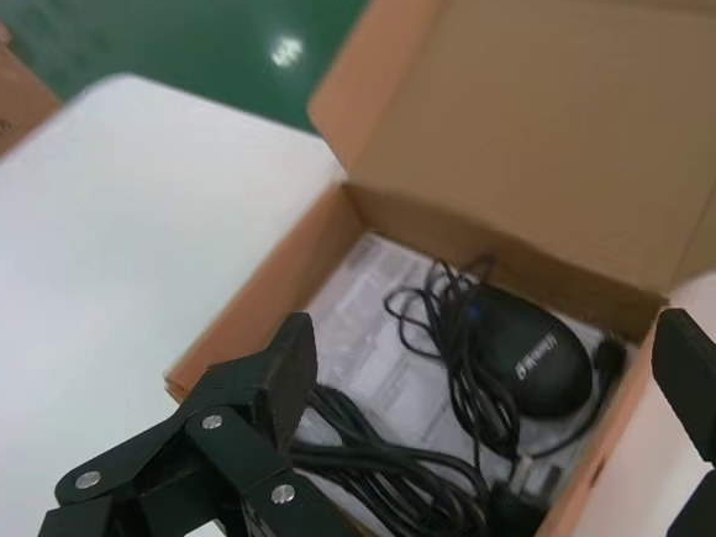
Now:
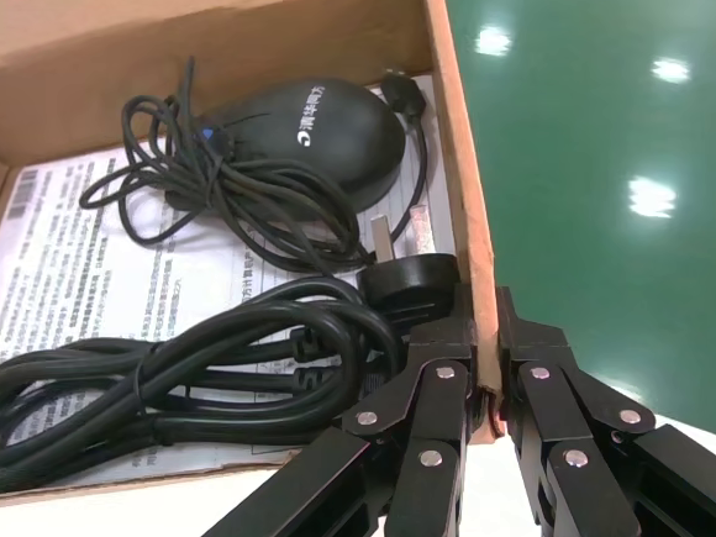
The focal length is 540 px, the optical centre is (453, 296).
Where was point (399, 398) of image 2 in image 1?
on the gripper
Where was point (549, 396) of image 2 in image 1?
on the gripper
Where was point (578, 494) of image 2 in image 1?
on the gripper
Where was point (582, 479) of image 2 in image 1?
on the gripper
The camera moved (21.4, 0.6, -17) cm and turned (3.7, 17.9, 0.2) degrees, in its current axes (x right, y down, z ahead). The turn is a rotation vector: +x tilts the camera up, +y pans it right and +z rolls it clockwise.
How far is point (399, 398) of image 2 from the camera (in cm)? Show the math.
Same point in image 1: it moves with the camera, so can't triangulate
Depth: about 10.8 cm
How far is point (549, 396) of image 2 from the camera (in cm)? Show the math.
Same point in image 1: it moves with the camera, so can't triangulate
Depth: about 10.6 cm
